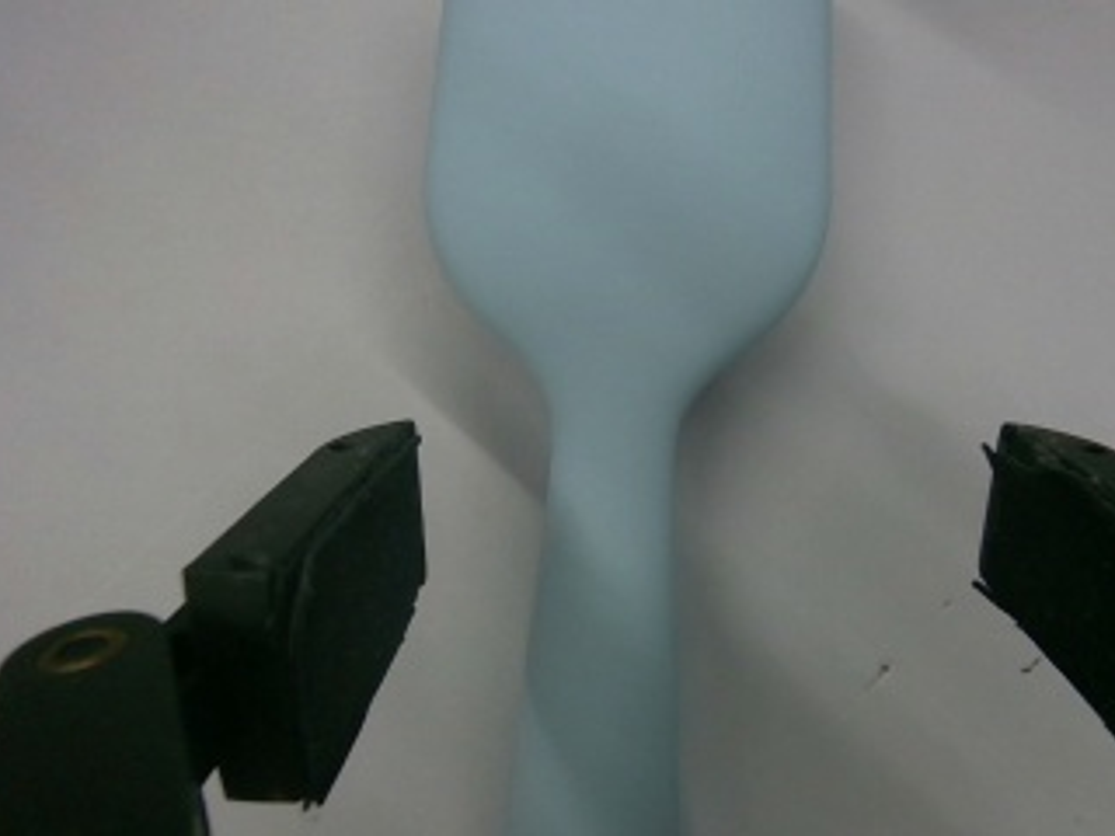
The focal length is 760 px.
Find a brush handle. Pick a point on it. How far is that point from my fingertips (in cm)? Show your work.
Where the fingertips would meet: at (695, 461), depth ~ 11.2 cm
Brush handle: at (597, 722), depth ~ 11.2 cm
Forward = object depth - fingertip depth = 11.2 - 11.2 = 0.0 cm
Right of the fingertips ~ -1.4 cm
Down from the fingertips ~ 3.9 cm
Total distance = sqrt(forward**2 + right**2 + down**2) = sqrt(0.0**2 + (-1.4)**2 + 3.9**2) = 4.1 cm
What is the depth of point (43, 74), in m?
0.17
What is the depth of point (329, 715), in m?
0.07
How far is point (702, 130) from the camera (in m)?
0.13
